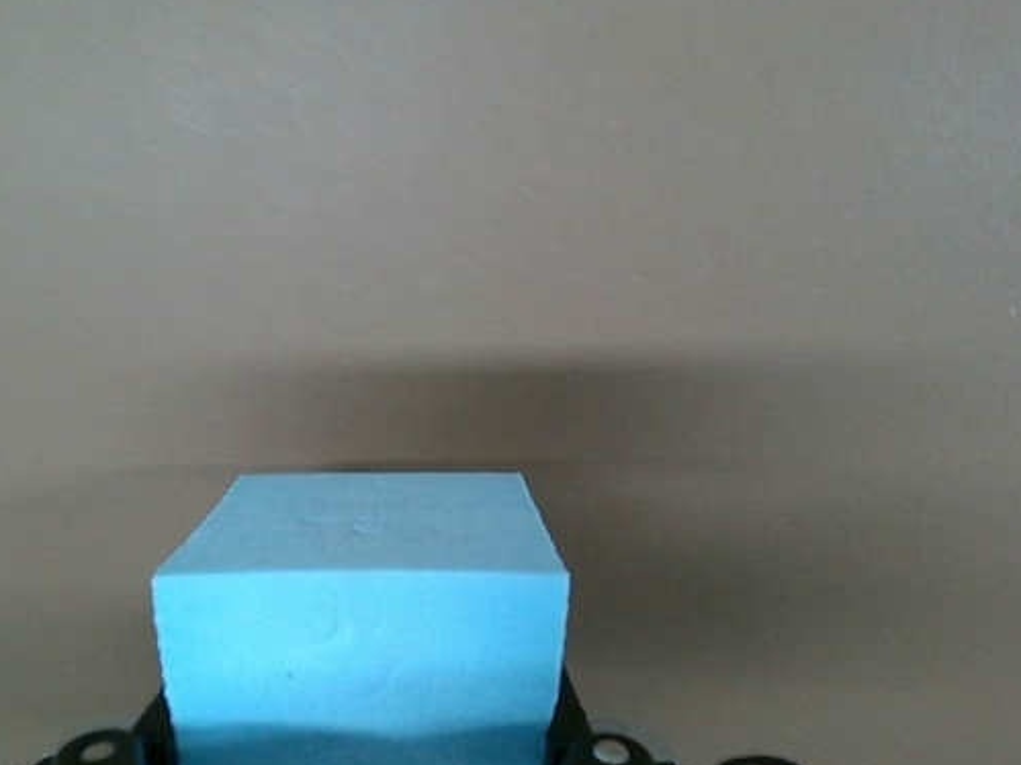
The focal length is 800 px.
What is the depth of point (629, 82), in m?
0.19
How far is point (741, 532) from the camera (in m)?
0.21
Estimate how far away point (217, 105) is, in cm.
19.8
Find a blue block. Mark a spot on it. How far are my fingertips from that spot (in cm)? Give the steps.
Where the fingertips would meet: at (376, 674), depth: about 16.4 cm
Blue block: at (363, 626), depth: about 11.8 cm
Ahead = object depth - fingertip depth = 11.8 - 16.4 = -4.6 cm
Right of the fingertips: about 0.1 cm
Down from the fingertips: about -2.5 cm
Total distance = sqrt(ahead^2 + right^2 + down^2) = sqrt((-4.6)^2 + 0.1^2 + (-2.5)^2) = 5.2 cm
